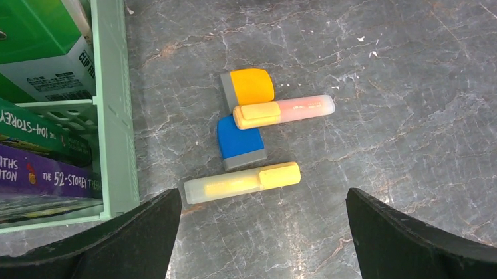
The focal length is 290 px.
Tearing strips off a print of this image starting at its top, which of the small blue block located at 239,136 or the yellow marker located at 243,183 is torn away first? the small blue block
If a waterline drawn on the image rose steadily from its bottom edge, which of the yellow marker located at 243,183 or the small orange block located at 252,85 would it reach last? the small orange block
